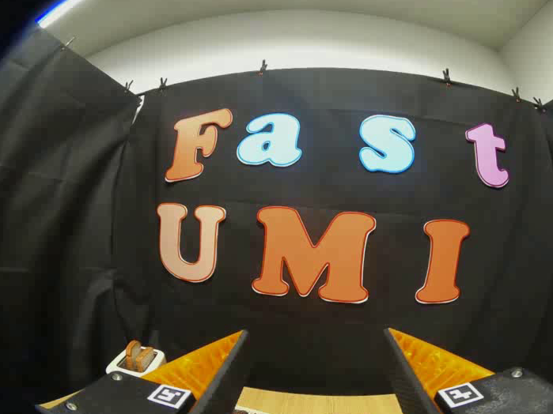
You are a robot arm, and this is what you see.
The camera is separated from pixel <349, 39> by 911 mm.
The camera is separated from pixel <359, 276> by 703 mm.
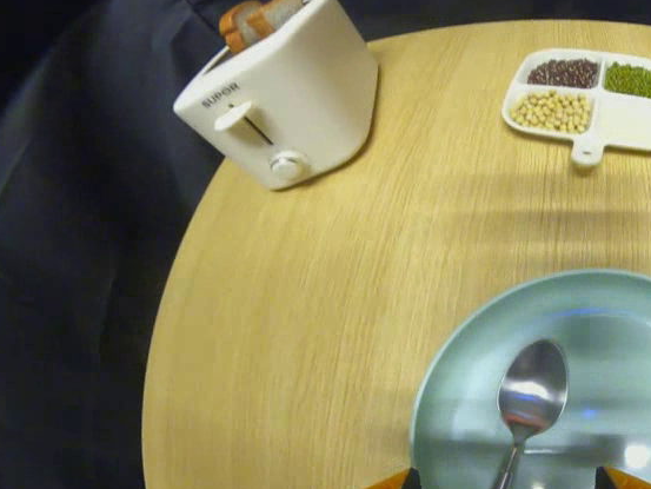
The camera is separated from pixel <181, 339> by 395 mm.
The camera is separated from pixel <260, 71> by 262 mm.
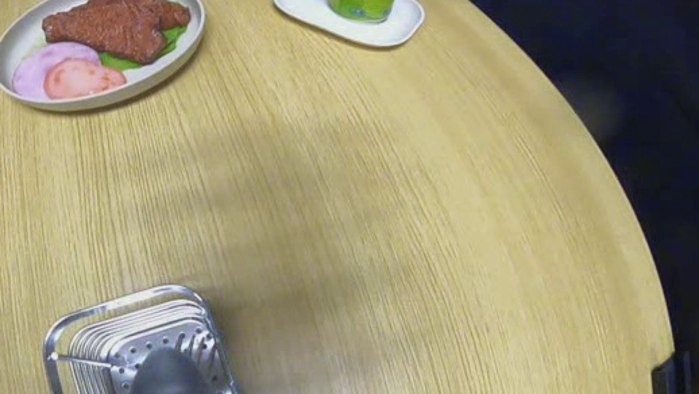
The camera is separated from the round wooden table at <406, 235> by 310 mm.
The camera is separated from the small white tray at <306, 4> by 413 mm.
